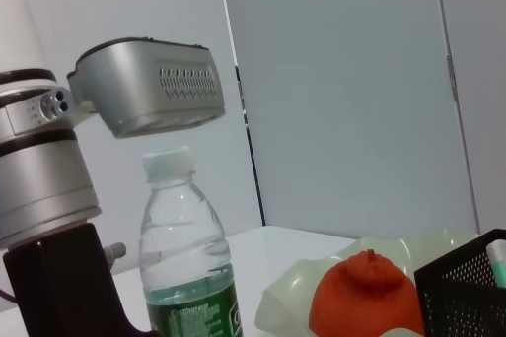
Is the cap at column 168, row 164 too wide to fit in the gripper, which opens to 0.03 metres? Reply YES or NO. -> NO
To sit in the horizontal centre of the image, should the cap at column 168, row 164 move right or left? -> right
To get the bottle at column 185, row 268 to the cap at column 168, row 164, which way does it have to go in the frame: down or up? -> up
